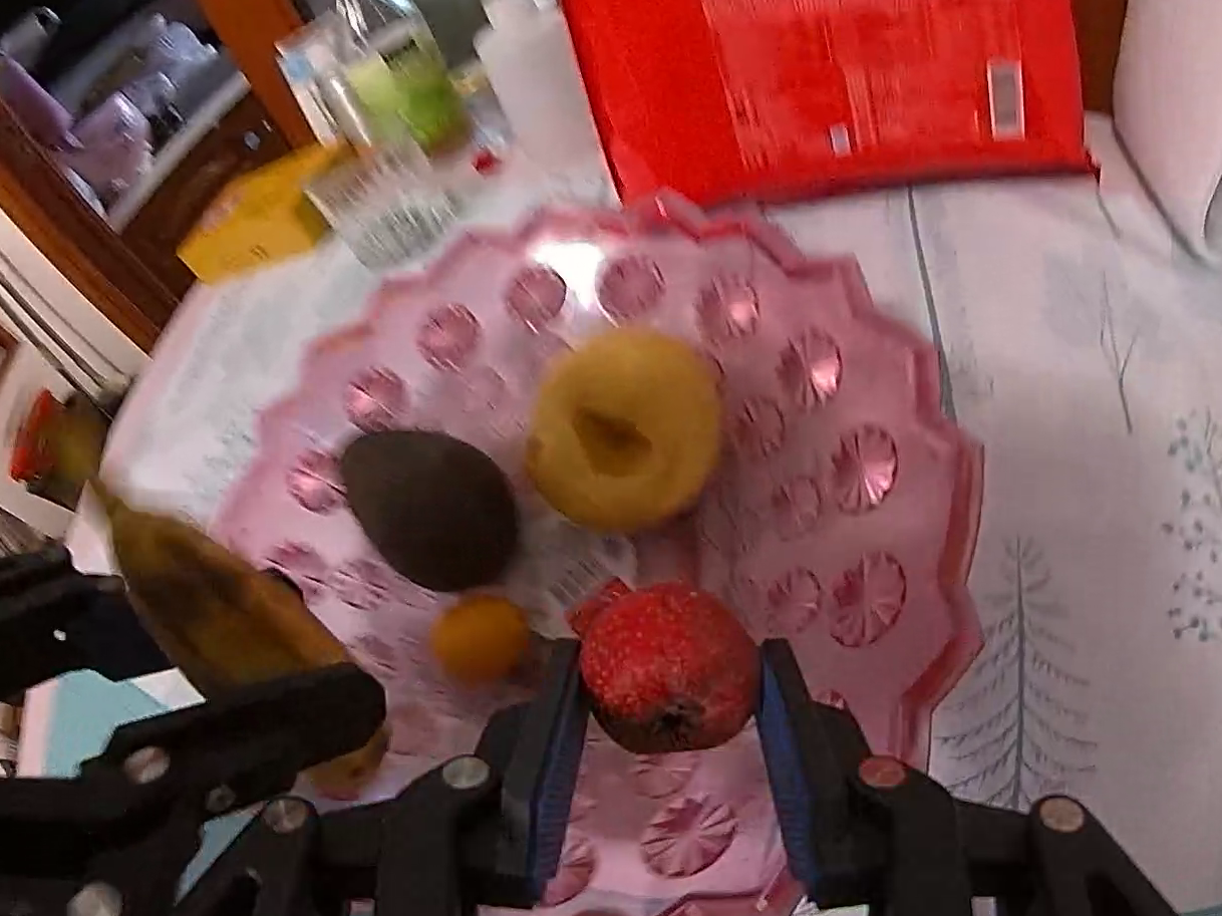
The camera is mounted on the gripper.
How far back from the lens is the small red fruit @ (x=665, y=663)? 0.101 m or so.
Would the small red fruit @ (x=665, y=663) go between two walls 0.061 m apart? Yes
